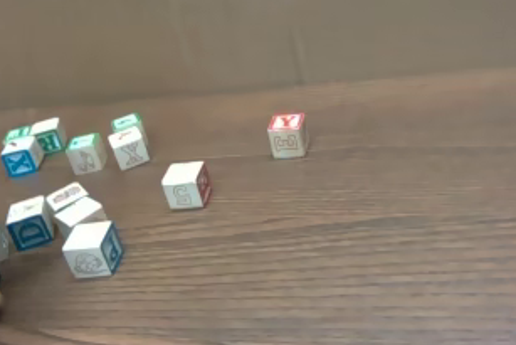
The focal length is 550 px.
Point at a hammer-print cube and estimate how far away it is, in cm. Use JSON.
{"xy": [288, 132], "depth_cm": 49.5}
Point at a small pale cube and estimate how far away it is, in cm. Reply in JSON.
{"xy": [93, 249], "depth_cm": 39.4}
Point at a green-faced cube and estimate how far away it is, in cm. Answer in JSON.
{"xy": [49, 130], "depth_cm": 61.1}
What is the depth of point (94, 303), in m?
0.380
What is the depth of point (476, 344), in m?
0.290
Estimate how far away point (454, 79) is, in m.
0.580
